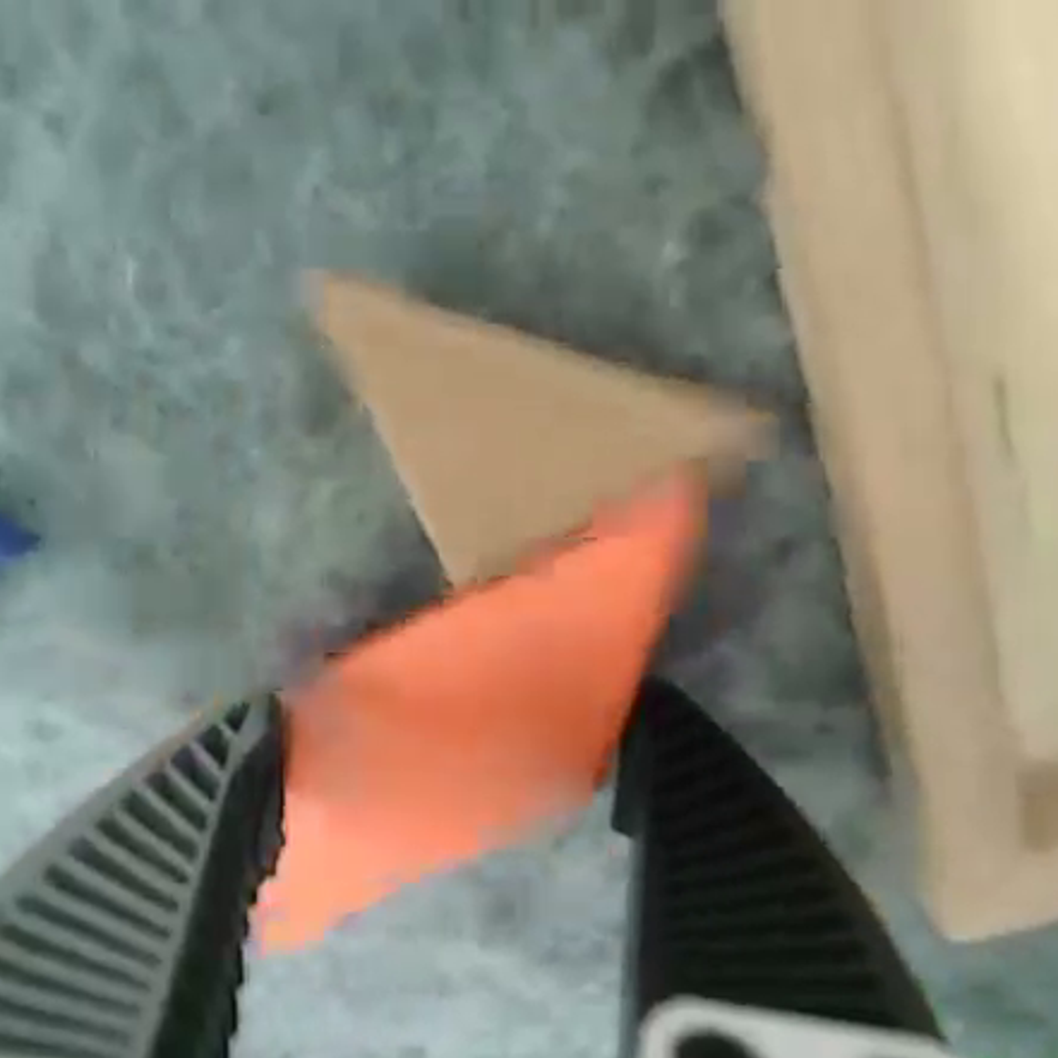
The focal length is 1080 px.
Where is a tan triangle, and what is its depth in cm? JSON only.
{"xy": [509, 421], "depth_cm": 11.0}
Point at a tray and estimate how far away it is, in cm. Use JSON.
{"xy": [977, 481], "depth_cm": 11.0}
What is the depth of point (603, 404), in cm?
10.8
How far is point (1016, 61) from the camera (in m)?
0.096
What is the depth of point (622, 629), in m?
0.110
